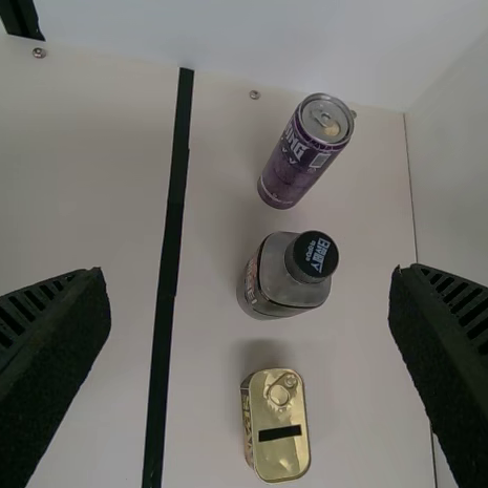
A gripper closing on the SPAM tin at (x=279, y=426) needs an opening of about 6.0 cm.
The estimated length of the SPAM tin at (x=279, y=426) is 9.8 cm.
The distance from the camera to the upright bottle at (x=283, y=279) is 33.8 cm.
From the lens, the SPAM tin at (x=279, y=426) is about 38.7 cm away.
